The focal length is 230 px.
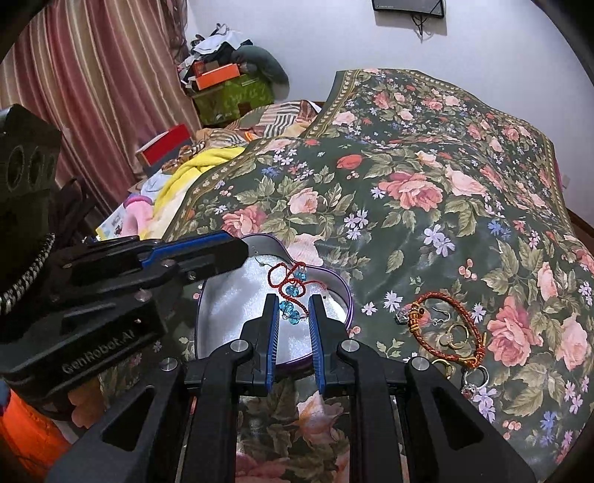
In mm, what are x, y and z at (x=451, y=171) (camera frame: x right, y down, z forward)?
(185, -85, 203)

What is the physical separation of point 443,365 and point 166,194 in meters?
0.525

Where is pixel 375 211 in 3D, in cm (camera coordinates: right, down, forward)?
(7.4, -3.0, 18.7)

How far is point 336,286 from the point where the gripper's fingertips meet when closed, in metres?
0.031

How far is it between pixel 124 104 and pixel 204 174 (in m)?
1.562

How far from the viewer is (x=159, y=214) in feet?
1.101

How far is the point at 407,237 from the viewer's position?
0.543ft

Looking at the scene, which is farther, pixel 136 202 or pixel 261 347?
pixel 136 202

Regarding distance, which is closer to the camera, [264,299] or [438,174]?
[264,299]

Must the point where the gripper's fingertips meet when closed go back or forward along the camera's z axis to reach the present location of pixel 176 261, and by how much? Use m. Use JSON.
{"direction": "back", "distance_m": 0.024}

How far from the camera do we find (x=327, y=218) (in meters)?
0.209

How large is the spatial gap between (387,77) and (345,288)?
67.5cm

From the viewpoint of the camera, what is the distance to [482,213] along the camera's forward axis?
15.6 cm

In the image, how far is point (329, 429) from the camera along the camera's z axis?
10.6 centimetres

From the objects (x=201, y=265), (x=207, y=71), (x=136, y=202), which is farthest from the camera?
(x=207, y=71)

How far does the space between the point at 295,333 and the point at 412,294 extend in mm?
94

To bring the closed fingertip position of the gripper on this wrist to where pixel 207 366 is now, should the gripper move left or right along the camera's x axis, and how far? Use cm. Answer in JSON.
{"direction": "left", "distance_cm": 2.9}

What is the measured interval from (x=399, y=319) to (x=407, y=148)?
20.6cm

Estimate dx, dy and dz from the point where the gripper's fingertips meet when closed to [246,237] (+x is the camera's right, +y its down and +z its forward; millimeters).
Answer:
(-33, -42, 40)

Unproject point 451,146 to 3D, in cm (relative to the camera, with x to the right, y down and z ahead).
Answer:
(26.9, -16.4, 28.3)

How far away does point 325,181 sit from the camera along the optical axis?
0.235m

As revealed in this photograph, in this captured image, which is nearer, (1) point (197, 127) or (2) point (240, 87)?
(2) point (240, 87)

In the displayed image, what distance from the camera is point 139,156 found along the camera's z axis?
0.918m

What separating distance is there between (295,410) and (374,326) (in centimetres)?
7.8

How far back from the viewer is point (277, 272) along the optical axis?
15.7 centimetres

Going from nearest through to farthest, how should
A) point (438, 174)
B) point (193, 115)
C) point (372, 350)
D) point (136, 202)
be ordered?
point (372, 350) → point (438, 174) → point (136, 202) → point (193, 115)

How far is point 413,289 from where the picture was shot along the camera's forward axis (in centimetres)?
15.2
